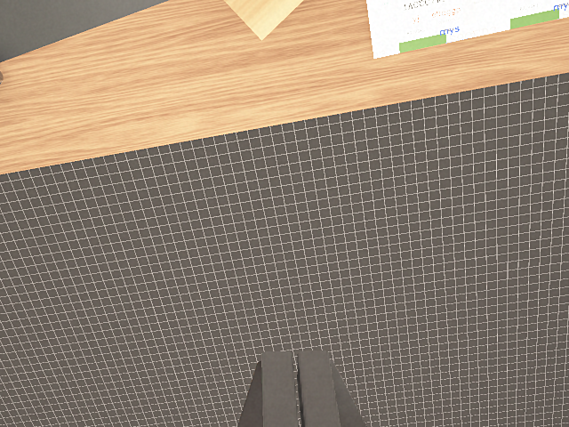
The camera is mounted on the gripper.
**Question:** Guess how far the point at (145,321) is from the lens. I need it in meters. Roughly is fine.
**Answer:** 1.5

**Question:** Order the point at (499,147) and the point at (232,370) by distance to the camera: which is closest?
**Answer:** point at (499,147)

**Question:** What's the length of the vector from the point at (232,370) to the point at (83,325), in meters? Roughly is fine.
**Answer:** 0.4

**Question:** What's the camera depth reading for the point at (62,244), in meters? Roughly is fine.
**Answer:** 1.4

